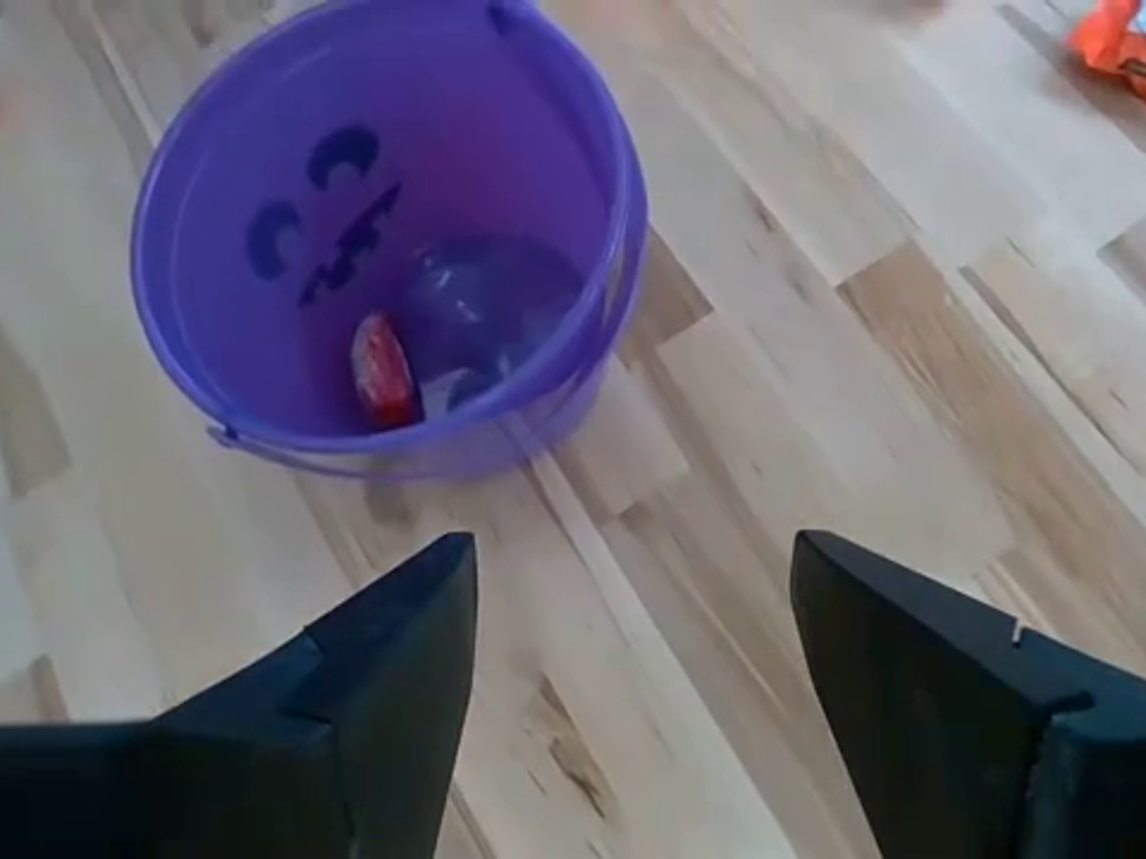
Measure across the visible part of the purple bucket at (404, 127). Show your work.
Physical size ≈ 14.9 cm
Edge pixels: (132, 239), (643, 239)
Size in pixels = 643 - 132 = 511 px
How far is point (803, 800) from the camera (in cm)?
26.4
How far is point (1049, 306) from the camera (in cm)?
29.7
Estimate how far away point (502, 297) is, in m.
0.327
